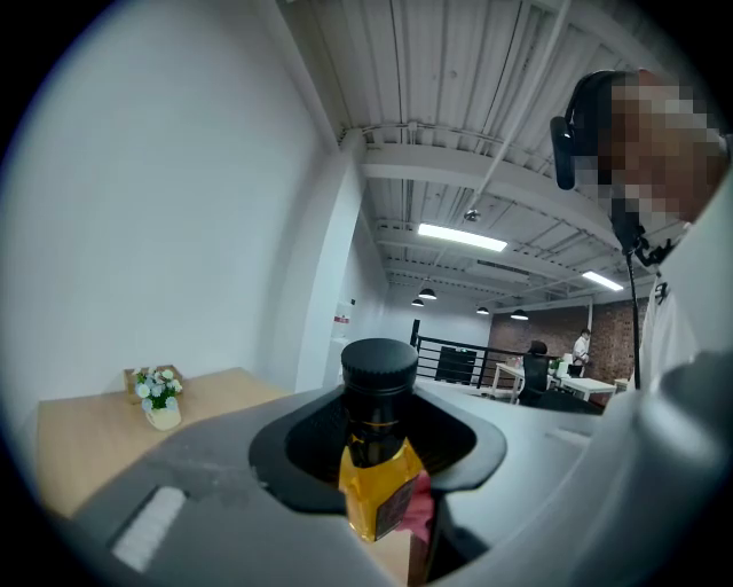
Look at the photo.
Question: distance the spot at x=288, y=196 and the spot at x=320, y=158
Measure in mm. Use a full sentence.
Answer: The 3D distance between the spot at x=288, y=196 and the spot at x=320, y=158 comes to 556 mm.

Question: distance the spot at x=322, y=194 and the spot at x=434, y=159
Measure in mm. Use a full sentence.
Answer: The 3D distance between the spot at x=322, y=194 and the spot at x=434, y=159 comes to 1124 mm.

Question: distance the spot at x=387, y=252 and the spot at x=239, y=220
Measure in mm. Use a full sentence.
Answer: The 3D distance between the spot at x=387, y=252 and the spot at x=239, y=220 comes to 3986 mm.

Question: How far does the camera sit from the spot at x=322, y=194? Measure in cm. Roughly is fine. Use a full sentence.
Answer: The spot at x=322, y=194 lies at roughly 126 cm from the camera.

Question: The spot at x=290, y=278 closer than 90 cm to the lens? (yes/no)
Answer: No.

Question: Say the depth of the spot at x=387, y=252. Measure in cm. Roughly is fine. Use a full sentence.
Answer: The distance from the camera to the spot at x=387, y=252 is 448 cm.

